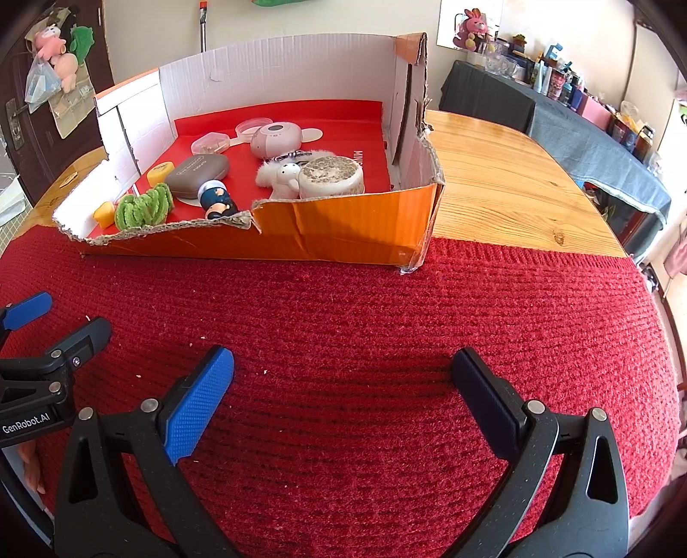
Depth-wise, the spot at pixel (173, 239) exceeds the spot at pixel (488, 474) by 4.2 centimetres.
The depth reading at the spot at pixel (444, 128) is 26.7 centimetres.
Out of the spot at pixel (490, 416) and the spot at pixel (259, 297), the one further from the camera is the spot at pixel (259, 297).
